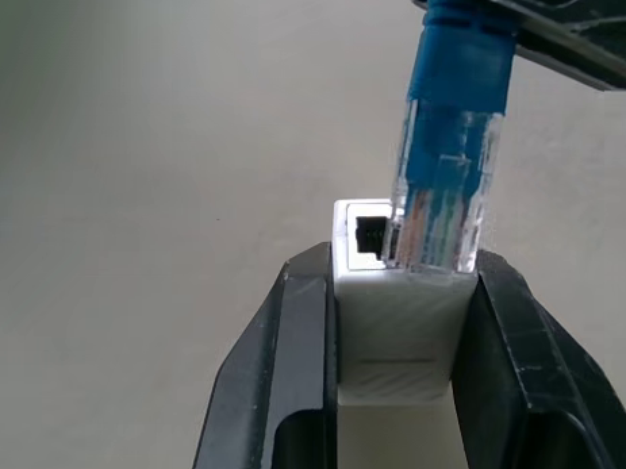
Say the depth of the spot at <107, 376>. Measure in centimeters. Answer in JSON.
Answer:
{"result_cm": 10.1}
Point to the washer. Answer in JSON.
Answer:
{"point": null}
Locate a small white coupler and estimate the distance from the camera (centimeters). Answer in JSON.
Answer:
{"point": [399, 312], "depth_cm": 7.6}
